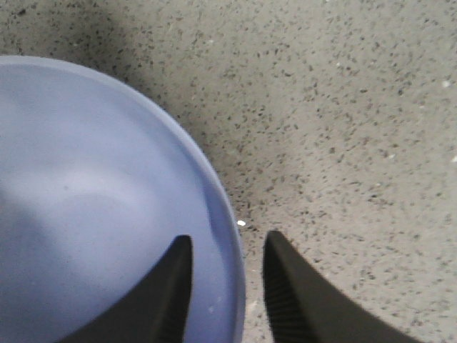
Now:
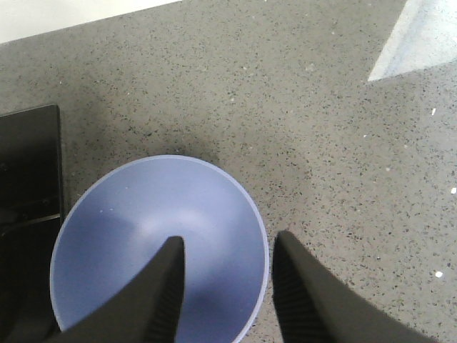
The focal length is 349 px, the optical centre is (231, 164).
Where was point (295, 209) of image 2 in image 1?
[286, 155]
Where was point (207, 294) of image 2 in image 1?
hidden
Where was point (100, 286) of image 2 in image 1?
out of view
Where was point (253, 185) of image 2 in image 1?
[213, 112]
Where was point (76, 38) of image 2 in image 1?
out of view
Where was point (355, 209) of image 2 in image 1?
[386, 155]
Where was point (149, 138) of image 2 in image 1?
[21, 19]
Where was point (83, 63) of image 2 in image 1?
out of view
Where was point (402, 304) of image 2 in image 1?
[447, 307]
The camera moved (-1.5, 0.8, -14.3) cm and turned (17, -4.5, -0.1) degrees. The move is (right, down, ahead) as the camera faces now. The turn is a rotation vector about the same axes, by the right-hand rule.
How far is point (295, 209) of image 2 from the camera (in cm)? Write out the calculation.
Match in image 1: (286, 155)
Lens distortion: small
With the camera's turn undone = (286, 155) rotated by (-17, 4.5, 0.1) degrees = (317, 262)
Parallax in y = 262 − 209 = 53 px
Pixels from centre = 262 − 164 = 98 px
Depth = (focal length × move down − pixels from centre × move ahead) ÷ parallax = (349 × 0.8 − 98 × (-14.3)) ÷ 53 = (279.2 − (-1401.4)) ÷ 53 = 1680.6 ÷ 53 = 31.7 cm
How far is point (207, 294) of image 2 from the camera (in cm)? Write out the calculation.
Match in image 1: hidden, so can't triangulate
Depth by eye ≈ 28.8 cm
